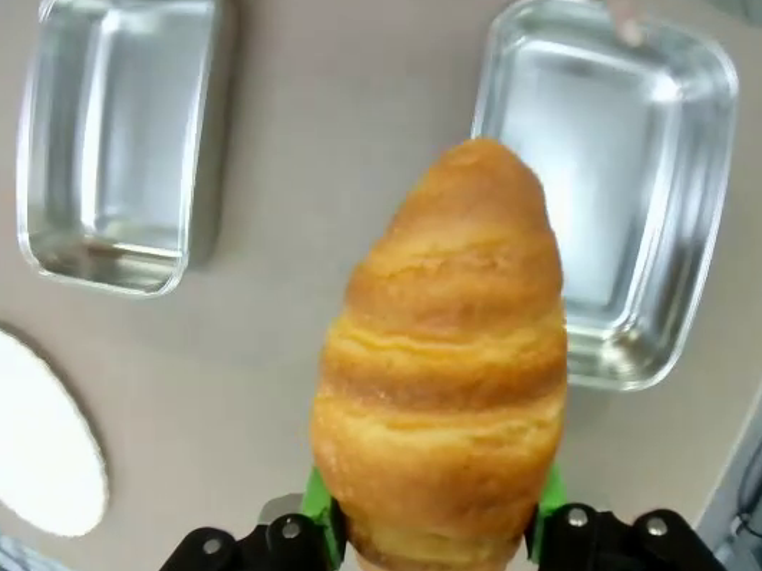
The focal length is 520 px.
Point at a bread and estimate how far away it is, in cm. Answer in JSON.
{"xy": [442, 378], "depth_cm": 10.0}
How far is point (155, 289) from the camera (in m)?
0.265
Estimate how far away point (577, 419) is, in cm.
32.5
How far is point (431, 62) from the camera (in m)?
0.264
